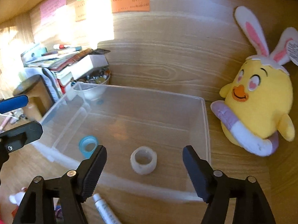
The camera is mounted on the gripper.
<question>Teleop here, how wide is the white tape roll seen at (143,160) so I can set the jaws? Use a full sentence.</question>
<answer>The white tape roll seen at (143,160) is roughly 38 millimeters across.</answer>
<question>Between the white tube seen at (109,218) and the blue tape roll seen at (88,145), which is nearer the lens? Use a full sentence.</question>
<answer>When the blue tape roll seen at (88,145) and the white tube seen at (109,218) are compared by distance to the camera, the closer is the white tube.</answer>
